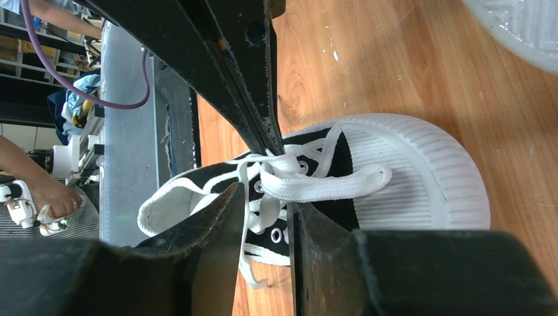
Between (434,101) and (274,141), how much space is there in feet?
0.302

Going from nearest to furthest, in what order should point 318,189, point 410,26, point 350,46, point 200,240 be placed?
point 200,240 < point 318,189 < point 410,26 < point 350,46

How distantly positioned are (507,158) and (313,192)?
9.4 centimetres

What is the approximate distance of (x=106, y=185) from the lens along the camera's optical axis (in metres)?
0.714

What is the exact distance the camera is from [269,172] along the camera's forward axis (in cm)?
12.4

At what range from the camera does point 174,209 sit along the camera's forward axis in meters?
0.260

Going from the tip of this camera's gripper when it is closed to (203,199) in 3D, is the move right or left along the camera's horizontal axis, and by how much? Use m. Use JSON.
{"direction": "left", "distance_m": 0.045}

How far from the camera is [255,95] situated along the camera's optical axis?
0.386 feet

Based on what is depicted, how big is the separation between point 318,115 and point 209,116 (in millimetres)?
169

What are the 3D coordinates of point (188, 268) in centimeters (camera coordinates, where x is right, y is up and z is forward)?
(-1.9, -2.5, 6.2)

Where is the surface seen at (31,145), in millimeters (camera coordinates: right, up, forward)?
(-2598, 120, 2963)

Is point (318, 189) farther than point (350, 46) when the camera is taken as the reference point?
No

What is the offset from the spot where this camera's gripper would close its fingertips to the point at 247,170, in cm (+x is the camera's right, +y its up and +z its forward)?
(-1.1, 0.9, 2.0)

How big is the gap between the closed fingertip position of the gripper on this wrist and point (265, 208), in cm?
1.9

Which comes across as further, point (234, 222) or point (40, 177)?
point (40, 177)

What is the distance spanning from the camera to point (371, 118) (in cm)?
14.4

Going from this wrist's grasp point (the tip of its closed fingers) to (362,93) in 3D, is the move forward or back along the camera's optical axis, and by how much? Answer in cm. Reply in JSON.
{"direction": "forward", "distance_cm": 3.8}

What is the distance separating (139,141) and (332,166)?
1.560 feet

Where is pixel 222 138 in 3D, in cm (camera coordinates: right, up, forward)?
(-6.0, 2.0, 31.5)

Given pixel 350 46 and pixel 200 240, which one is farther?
pixel 350 46

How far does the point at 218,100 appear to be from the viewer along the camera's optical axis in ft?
0.381

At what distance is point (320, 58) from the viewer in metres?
0.216

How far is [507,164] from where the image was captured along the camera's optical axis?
0.423ft

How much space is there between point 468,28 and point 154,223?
0.851ft

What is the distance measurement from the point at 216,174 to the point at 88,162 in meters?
0.802

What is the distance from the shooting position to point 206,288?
0.075 meters

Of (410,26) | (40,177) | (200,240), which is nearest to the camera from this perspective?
(200,240)
